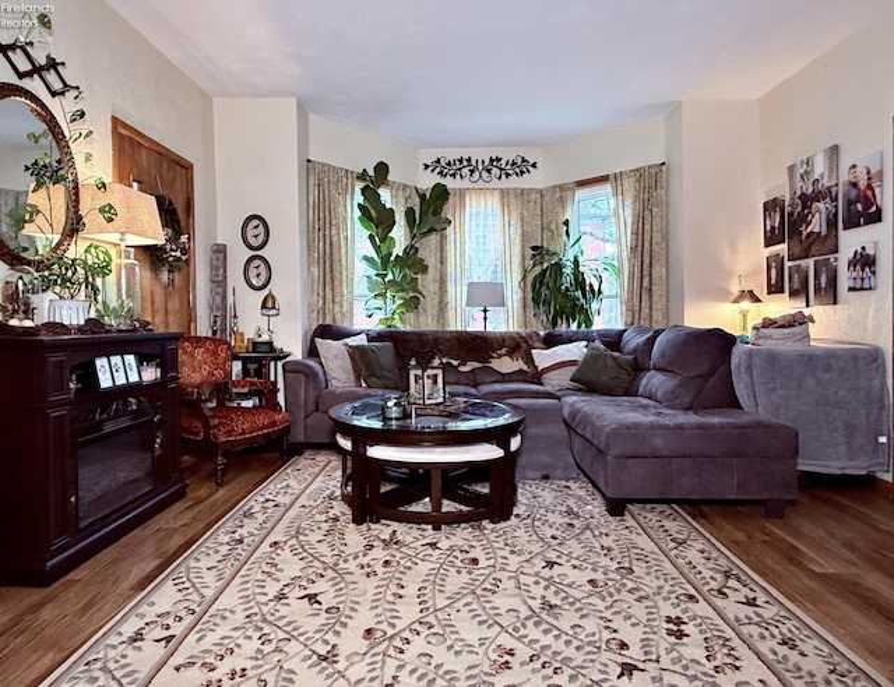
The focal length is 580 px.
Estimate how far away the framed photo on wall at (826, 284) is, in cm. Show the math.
Edge pixels: (825, 257), (824, 305)
True size ≈ 34.6 cm
Size in the image = √((825 − 824)² + (305 − 257)²) = 48 px
Depth = focal length × true size ÷ size in the image = 580 × 34.6 ÷ 48 = 418.1 cm
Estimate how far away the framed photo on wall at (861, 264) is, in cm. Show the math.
Edge pixels: (861, 244), (861, 291)
True size ≈ 30.0 cm
Size in the image = 291 − 244 = 47 px
Depth = focal length × true size ÷ size in the image = 580 × 30.0 ÷ 47 = 370.2 cm
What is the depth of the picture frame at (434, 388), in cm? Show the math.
Edge pixels: (433, 366), (434, 404)
True size ≈ 21.7 cm
Size in the image = √((434 − 433)² + (404 − 366)²) = 38 px
Depth = focal length × true size ÷ size in the image = 580 × 21.7 ÷ 38 = 331.2 cm
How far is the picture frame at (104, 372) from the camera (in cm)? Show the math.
Edge pixels: (100, 356), (106, 388)
True size ≈ 15.1 cm
Size in the image = √((106 − 100)² + (388 − 356)²) = 33 px
Depth = focal length × true size ÷ size in the image = 580 × 15.1 ÷ 33 = 265.4 cm
